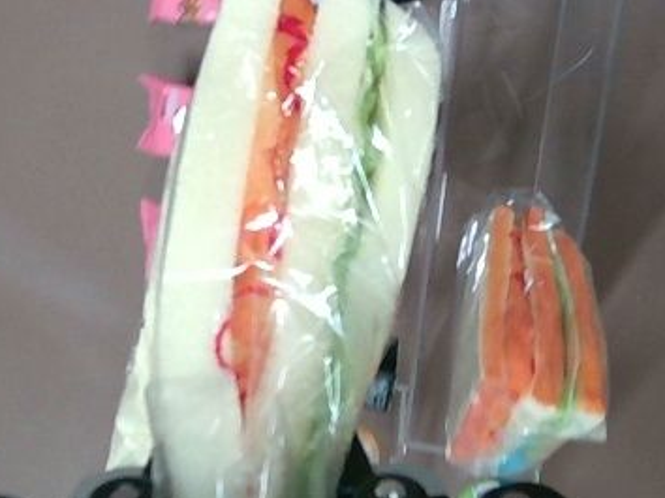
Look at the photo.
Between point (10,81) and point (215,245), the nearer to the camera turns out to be point (215,245).
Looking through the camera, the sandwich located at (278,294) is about 0.127 m away.
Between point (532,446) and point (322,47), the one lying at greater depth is point (532,446).
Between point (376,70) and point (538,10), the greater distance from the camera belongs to point (538,10).
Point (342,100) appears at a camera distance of 0.141 m.
